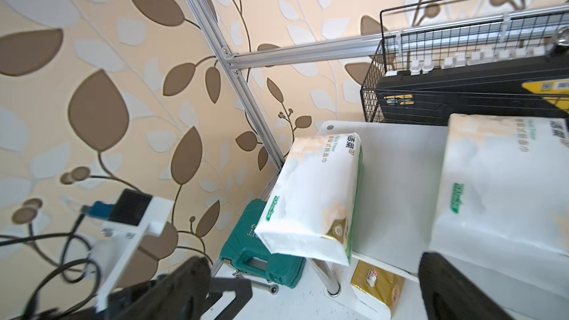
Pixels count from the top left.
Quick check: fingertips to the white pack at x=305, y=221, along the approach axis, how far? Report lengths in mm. About 86mm, forward only.
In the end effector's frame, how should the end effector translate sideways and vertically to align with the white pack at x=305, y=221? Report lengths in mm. The gripper should go 3mm left and 57mm down.
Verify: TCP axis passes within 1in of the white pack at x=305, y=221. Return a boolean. false
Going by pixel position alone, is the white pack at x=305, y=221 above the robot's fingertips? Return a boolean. True.
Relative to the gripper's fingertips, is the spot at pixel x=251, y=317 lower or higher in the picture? The spot at pixel x=251, y=317 is lower in the picture.
